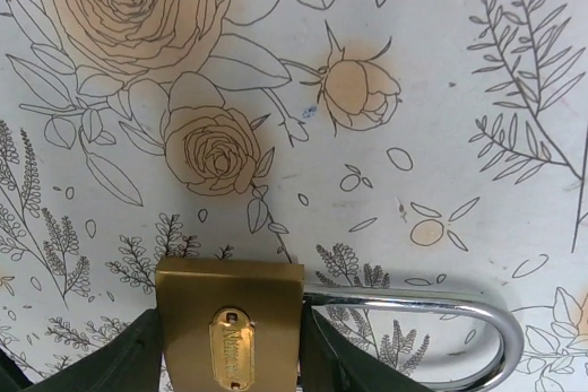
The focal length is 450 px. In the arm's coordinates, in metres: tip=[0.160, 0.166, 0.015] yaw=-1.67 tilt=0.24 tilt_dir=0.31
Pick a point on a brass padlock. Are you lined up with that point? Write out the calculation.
Brass padlock: at (230, 312)
Spot straight below the gripper: (232, 317)
Error right in the picture ≈ 0.000 m
Error up in the picture ≈ 0.009 m
Picture right, in the arm's axes = (cos(yaw), sin(yaw)) = (cos(-1.67), sin(-1.67)) = (-0.099, -0.995)
Picture up, in the arm's axes = (-sin(yaw), cos(yaw)) = (0.995, -0.099)
Move = error right × picture right + error up × picture up = 0.000 × (-0.099, -0.995) + 0.009 × (0.995, -0.099) = (0.009, -0.001) m
Goal = tip + move = (0.160, 0.166) + (0.009, -0.001) = (0.169, 0.165) m
Distance to move = √(0.009² + (-0.001)²) = 0.009 m
Lined up (within 0.02 m)? 0.009 < 0.02, so yes
